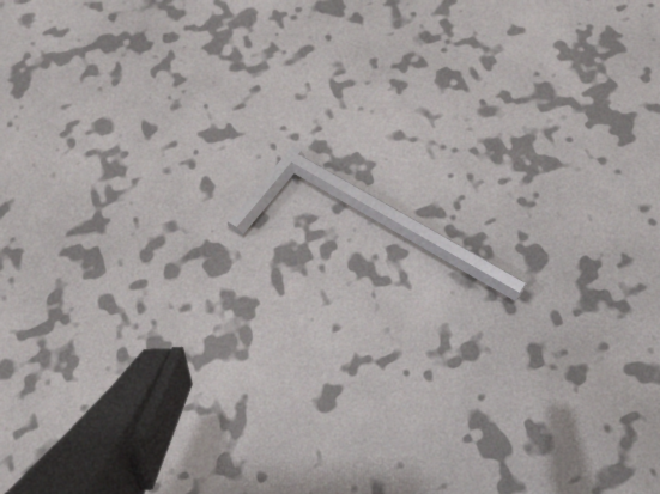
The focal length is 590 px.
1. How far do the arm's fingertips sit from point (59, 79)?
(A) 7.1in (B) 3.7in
(A)
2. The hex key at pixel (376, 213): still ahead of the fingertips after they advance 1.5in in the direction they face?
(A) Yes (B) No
(A)
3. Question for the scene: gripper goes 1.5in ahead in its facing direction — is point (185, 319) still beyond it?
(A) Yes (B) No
(A)
